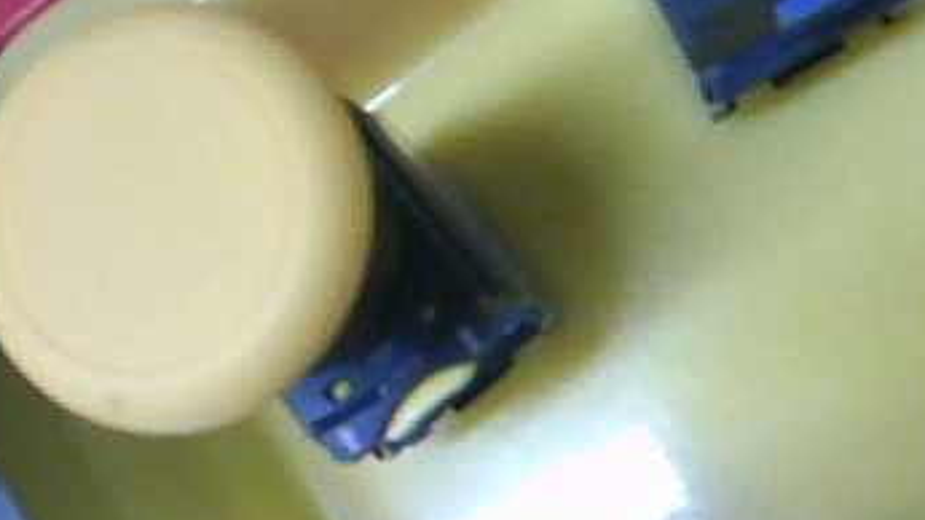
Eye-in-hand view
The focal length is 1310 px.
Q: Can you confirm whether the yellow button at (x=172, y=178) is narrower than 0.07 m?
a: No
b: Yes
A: b
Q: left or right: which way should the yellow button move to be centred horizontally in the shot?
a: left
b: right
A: b
